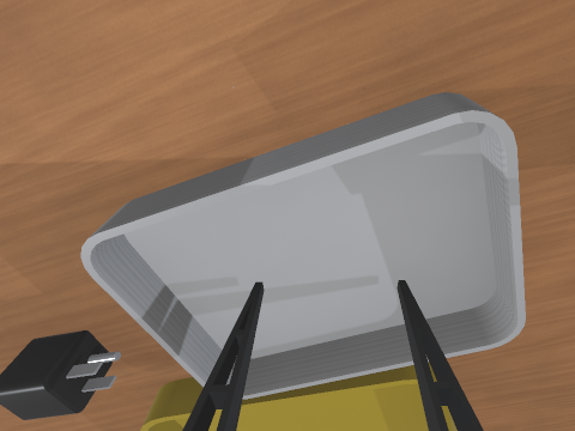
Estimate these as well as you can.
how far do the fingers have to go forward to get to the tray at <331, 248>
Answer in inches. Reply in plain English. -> In the gripper's forward direction, the gap from the tips to the tray at <331, 248> measures 0.2 inches.
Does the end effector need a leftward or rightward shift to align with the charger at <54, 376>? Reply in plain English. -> To reach the charger at <54, 376>, the hand has to go left.
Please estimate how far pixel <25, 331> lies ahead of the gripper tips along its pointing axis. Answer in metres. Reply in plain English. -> The remaining forward travel before the fingers are even with pixel <25, 331> is 0.010 metres.
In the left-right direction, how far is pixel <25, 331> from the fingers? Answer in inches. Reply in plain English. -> Relative to the jaws, the side-to-side position of pixel <25, 331> is 6.8 inches to the left.
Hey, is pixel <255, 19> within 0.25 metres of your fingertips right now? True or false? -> true
